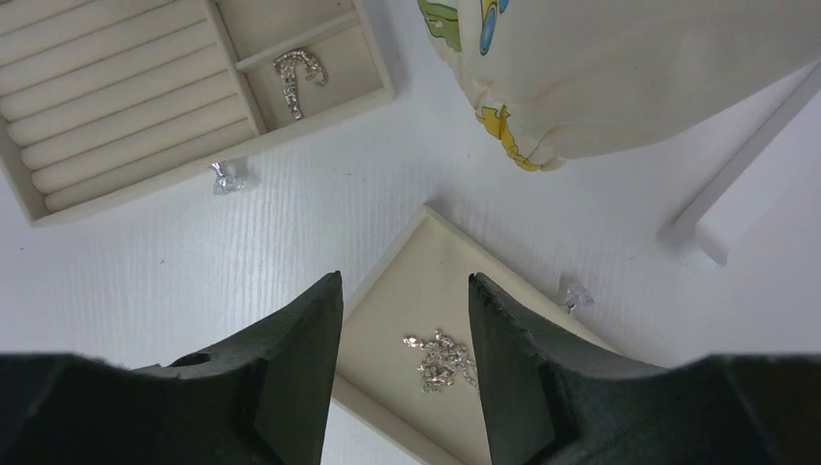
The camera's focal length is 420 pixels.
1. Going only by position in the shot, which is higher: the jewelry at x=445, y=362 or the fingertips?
the fingertips
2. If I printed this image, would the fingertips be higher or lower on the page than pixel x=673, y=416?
higher
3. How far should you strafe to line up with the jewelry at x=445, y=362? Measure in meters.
right 0.027 meters
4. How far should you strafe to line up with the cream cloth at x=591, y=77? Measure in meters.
right 0.041 meters
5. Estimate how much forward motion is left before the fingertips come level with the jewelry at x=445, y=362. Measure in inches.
1.1 inches
